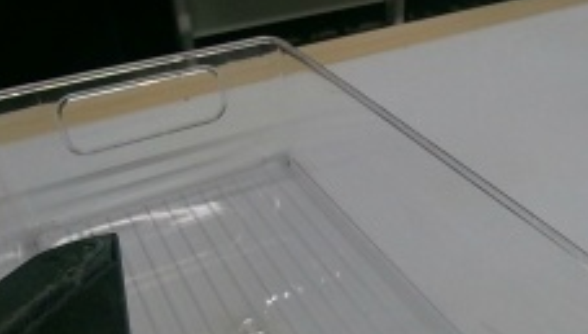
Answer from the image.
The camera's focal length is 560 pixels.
further back: pixel 338,50 or pixel 420,128: pixel 338,50
further back: pixel 192,128 or pixel 524,1: pixel 524,1
further back: pixel 185,11 or pixel 260,71: pixel 185,11
pixel 257,239 z distance from camera (cm): 29.5
pixel 524,1 to pixel 420,128 straight line (cm): 36.9
